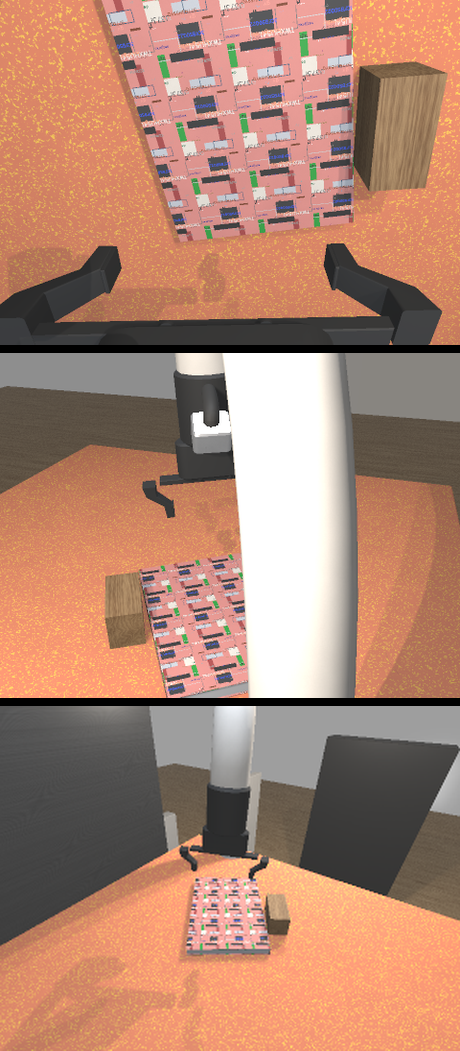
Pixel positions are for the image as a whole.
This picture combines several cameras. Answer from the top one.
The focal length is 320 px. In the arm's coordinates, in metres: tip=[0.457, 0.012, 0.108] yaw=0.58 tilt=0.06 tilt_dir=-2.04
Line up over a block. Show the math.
Block: pixel (397, 123)
Where the gripper would land: (237, 153)
Error right in the image ~ 0.113 m
Error up in the image ~ 0.039 m
Image right, in the arm's axes = (cos(yaw), sin(yaw)) = (cos(0.58), sin(0.58)) = (0.836, 0.548)
Image up, in the arm's axes = (-sin(yaw), cos(yaw)) = (-0.548, 0.836)
Move = error right * image right + error up * image up = 0.113 * (0.836, 0.548) + 0.039 * (-0.548, 0.836) = (0.073, 0.095) m
Goal = tip + move = (0.457, 0.012) + (0.073, 0.095) = (0.530, 0.107) m
Length of the move = sqrt(0.073**2 + 0.095**2) = 0.120 m
Already lined up (within 0.02 m)? 0.120 >= 0.02, so no
